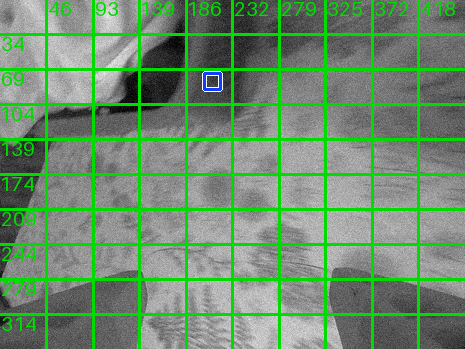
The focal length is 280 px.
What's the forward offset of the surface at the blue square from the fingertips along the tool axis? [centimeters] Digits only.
14.9

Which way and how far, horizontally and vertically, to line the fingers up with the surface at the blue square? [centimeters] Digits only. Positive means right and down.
-1.6, -4.6

